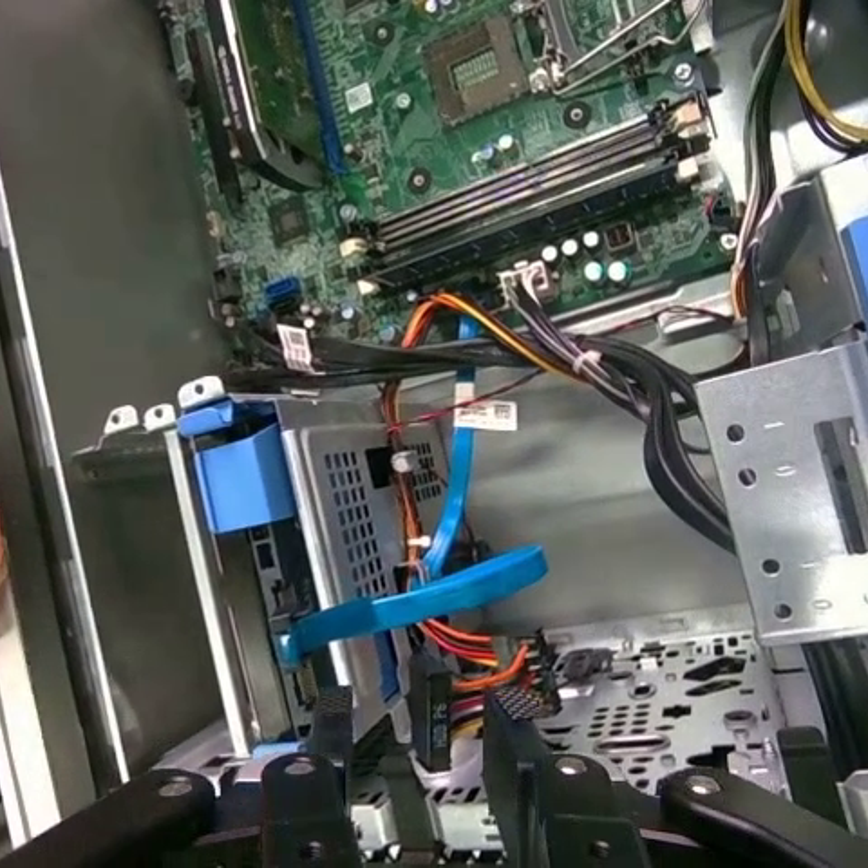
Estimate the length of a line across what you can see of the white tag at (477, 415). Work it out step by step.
Real size ≈ 2.5 cm
Edges: (454, 415), (516, 415)
Size in pixels = 516 − 454 = 62 px
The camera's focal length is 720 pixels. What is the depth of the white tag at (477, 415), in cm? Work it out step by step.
Depth = focal length × real size ÷ size in pixels = 720 × 2.5 ÷ 62 = 29.0 cm
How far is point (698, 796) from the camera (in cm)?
10.8
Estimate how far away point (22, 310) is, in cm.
24.1
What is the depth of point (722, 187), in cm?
28.6
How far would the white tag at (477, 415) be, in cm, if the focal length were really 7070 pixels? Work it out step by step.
Depth = focal length × real size ÷ size in pixels = 7070 × 2.5 ÷ 62 = 285.1 cm
